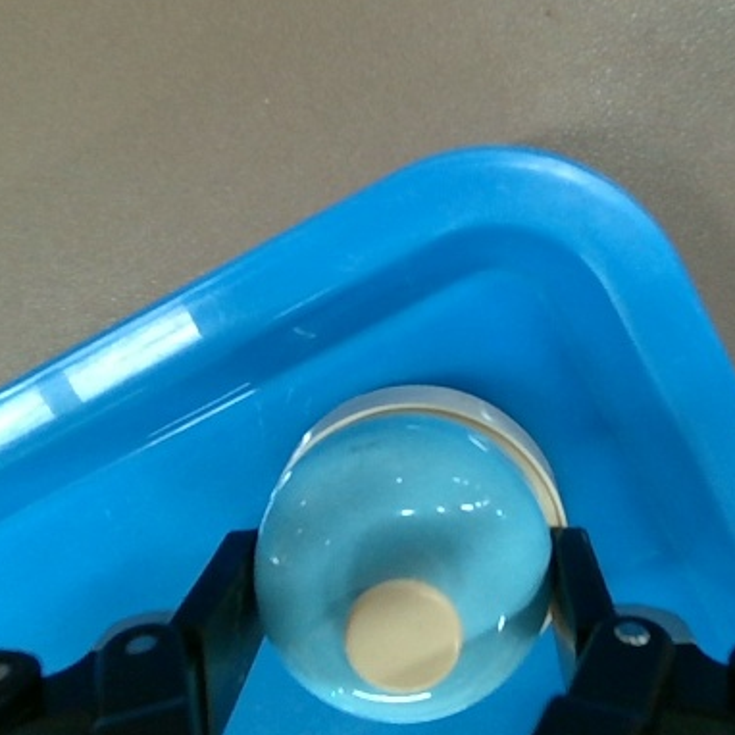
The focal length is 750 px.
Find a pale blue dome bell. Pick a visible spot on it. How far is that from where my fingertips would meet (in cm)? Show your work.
Where the fingertips would meet: at (405, 560), depth ≈ 16.4 cm
Pale blue dome bell: at (393, 518), depth ≈ 12.9 cm
Forward = object depth - fingertip depth = 12.9 - 16.4 = -3.5 cm
Right of the fingertips ≈ 0.0 cm
Down from the fingertips ≈ -2.0 cm
Total distance = √(forward² + right² + down²) = √((-3.5)² + 0.0² + (-2.0)²) = 4.0 cm
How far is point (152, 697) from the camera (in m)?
0.095
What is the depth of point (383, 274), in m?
0.137
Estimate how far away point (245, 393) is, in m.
0.166
